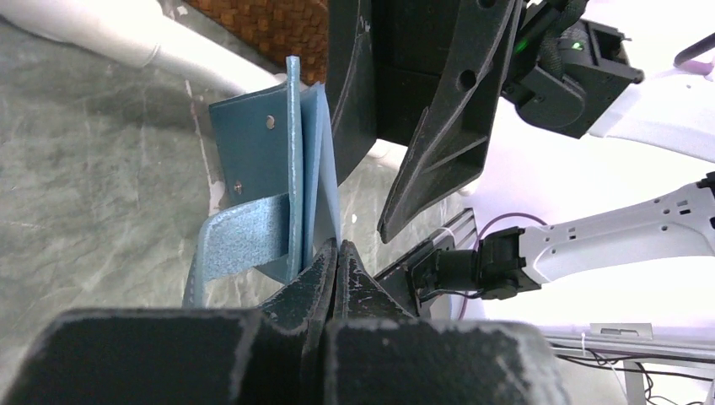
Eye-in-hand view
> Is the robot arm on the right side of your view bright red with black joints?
No, the arm on the right is white with black parts.
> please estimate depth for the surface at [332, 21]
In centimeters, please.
18.6
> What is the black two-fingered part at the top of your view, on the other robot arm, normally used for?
It is a gripper, used for grasping and holding objects.
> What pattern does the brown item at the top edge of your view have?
A woven, basket-like pattern
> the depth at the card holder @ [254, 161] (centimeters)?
13.5
